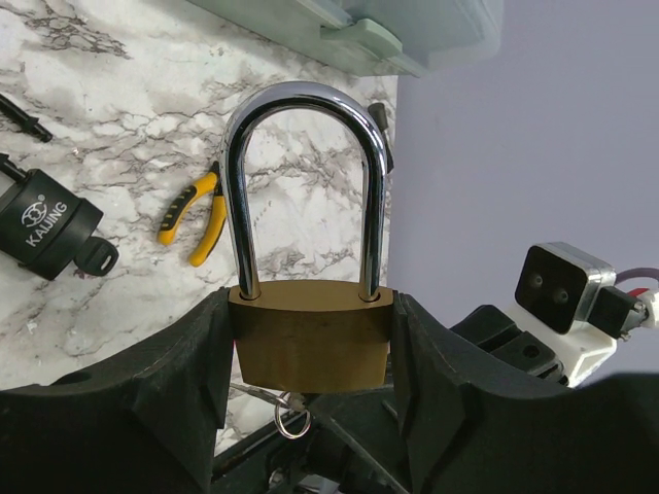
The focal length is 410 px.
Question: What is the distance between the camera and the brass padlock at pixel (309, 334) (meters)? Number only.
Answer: 0.131

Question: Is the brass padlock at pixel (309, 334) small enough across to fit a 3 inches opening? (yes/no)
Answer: Yes.

